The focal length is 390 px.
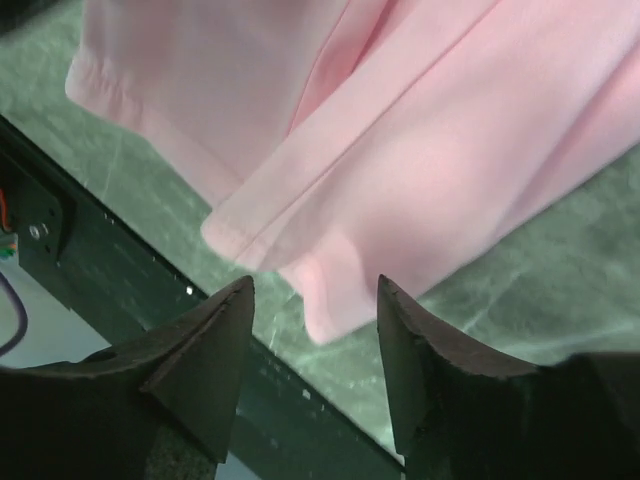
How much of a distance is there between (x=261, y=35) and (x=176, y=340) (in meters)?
0.14

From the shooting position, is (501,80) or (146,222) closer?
(501,80)

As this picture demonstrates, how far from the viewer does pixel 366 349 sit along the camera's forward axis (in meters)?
0.22

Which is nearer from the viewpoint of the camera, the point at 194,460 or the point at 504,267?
the point at 194,460

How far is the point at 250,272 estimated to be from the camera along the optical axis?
9.30 inches

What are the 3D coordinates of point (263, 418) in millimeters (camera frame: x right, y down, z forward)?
(-47, 130, 282)

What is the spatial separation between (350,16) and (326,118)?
38mm

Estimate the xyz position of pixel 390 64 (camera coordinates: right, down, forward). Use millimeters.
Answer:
(23, -63, 143)

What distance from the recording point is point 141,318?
0.30m

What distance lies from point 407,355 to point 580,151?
101mm

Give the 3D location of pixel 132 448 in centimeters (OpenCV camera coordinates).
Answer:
(-3.1, 3.4, 6.2)

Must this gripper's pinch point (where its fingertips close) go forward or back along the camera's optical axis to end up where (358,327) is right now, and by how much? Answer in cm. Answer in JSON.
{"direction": "forward", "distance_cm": 6.7}

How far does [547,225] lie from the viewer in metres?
0.15

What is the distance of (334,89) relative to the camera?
0.532 ft

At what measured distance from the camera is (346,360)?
23.0 cm

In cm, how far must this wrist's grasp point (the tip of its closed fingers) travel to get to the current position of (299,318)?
9.0

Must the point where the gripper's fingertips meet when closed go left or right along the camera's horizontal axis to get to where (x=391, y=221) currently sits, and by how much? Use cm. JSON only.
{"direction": "right", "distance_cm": 3.2}

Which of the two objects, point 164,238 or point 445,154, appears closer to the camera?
point 445,154

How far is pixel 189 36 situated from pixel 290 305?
152mm

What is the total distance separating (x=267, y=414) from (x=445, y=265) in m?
0.19

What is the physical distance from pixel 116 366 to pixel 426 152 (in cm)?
12.7

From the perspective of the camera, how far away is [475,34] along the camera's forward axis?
131 millimetres

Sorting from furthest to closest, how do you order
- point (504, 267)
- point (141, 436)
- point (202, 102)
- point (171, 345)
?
point (202, 102) → point (504, 267) → point (171, 345) → point (141, 436)

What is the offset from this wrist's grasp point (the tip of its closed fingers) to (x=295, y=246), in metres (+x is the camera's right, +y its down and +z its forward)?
(-0.010, -0.014, 0.041)

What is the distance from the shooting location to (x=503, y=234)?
155mm

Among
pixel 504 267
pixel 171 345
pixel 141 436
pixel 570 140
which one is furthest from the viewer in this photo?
pixel 504 267

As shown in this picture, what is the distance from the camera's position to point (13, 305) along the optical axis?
374mm
